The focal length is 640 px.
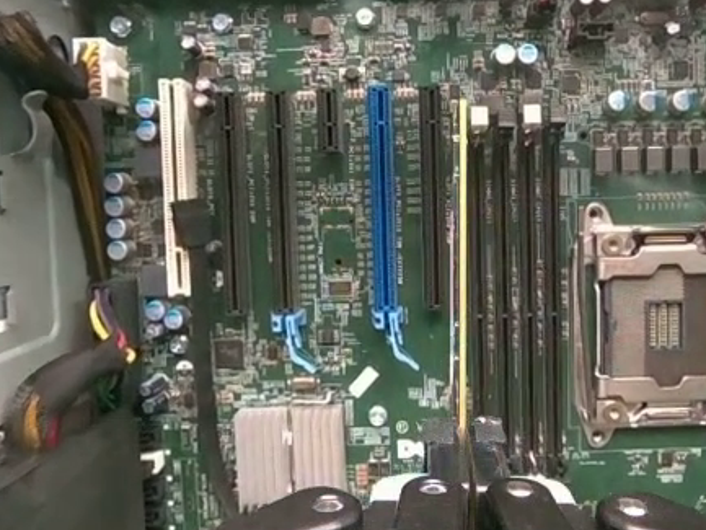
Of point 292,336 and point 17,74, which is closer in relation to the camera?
point 17,74

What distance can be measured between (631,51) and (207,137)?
0.18m

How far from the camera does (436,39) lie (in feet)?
0.85

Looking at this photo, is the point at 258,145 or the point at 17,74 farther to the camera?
the point at 258,145

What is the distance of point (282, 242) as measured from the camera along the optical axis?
0.26 meters

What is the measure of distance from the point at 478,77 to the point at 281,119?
0.269ft

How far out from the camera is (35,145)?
0.753 ft

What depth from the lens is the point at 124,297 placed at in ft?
0.87

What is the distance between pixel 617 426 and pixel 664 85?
0.14 m

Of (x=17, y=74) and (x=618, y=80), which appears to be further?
(x=618, y=80)

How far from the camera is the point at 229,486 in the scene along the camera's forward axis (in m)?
0.28

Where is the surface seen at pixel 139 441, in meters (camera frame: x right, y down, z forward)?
(-0.088, 0.072, 0.276)

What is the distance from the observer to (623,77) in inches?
9.92

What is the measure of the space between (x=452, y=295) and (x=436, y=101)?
79 millimetres

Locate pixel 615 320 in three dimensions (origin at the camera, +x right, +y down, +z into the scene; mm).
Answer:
(109, 23, 259)

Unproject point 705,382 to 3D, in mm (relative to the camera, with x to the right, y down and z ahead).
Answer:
(146, 49, 255)

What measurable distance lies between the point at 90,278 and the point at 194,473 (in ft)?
0.31

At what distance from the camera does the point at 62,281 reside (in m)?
0.26

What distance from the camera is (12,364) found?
0.23 metres

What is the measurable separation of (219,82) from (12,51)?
8.1 centimetres

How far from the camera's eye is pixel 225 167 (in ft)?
0.85
